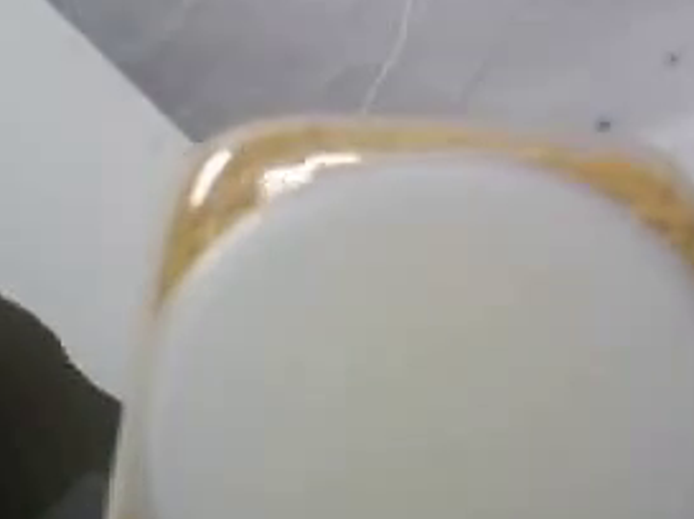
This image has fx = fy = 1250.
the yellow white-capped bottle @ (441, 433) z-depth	8.1cm.
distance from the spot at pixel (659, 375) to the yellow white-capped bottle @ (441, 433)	1.5cm.
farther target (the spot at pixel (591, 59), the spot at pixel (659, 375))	The spot at pixel (591, 59).
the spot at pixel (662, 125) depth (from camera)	66.2cm.
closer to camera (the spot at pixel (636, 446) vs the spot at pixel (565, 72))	The spot at pixel (636, 446).
